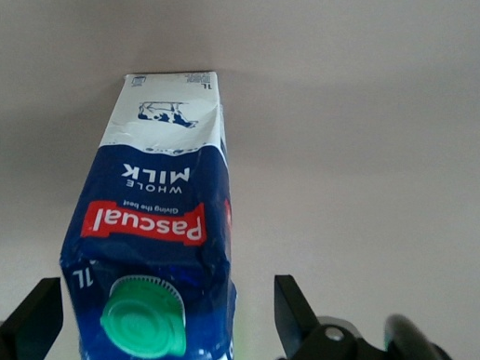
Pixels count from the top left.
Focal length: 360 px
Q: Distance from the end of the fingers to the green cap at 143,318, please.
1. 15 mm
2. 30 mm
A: 2
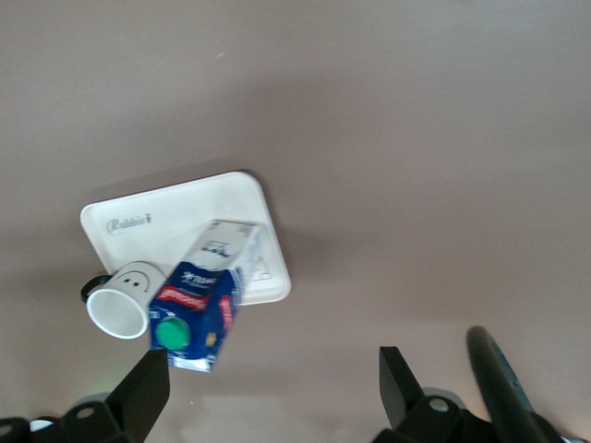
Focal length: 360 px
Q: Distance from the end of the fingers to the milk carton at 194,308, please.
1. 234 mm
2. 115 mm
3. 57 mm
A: 1
